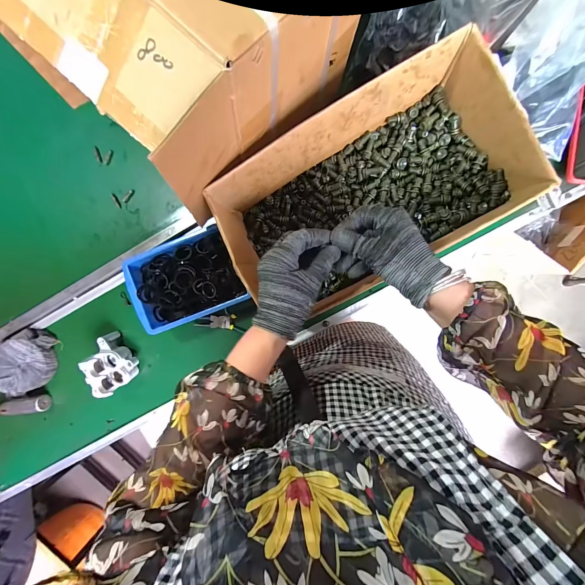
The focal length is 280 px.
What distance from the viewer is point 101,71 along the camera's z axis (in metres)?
0.30

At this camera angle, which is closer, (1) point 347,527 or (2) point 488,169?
(1) point 347,527

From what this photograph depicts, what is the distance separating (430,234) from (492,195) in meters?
0.09

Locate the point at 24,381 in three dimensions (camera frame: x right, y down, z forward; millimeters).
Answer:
(-515, 172, 551)

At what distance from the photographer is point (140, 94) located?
0.955ft

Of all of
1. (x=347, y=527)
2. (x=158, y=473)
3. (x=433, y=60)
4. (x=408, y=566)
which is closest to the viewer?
(x=408, y=566)

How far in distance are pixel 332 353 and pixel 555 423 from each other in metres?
0.29

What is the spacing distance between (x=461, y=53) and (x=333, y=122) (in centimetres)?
17.7

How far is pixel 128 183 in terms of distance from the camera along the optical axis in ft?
1.75

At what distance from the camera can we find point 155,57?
0.915 ft

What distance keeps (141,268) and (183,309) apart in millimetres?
105

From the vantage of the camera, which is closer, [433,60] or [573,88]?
[433,60]

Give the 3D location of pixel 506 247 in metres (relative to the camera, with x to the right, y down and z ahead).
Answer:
(0.926, -0.193, 1.208)

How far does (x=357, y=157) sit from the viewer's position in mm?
452

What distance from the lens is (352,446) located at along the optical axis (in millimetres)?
221

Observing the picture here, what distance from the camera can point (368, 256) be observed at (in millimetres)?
300

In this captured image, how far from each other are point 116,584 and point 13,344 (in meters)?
0.57

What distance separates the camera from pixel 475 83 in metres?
0.36

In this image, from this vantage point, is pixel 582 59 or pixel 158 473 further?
pixel 582 59

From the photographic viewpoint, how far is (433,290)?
0.27m

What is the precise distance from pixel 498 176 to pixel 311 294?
328 millimetres

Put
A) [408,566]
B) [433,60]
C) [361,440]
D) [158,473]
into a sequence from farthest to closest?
1. [433,60]
2. [158,473]
3. [361,440]
4. [408,566]

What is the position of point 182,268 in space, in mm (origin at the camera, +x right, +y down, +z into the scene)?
(-188, -40, 488)
